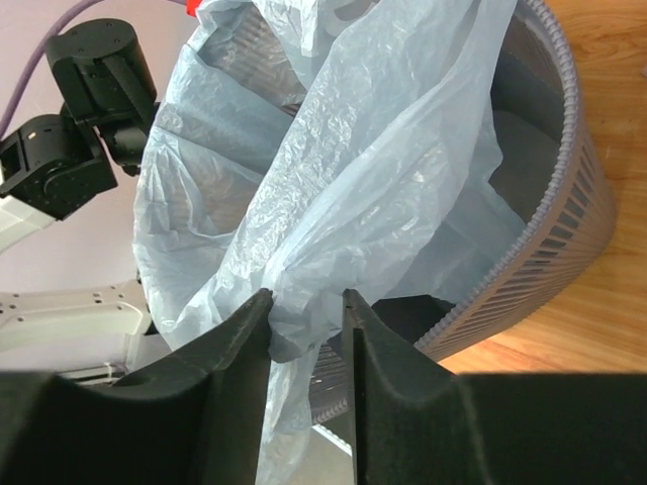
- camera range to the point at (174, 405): 54 millimeters
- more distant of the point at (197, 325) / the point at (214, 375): The point at (197, 325)
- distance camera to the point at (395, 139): 145 millimeters
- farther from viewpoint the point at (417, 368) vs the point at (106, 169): The point at (106, 169)
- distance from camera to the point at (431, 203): 144 millimeters
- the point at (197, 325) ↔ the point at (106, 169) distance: 244 millimeters
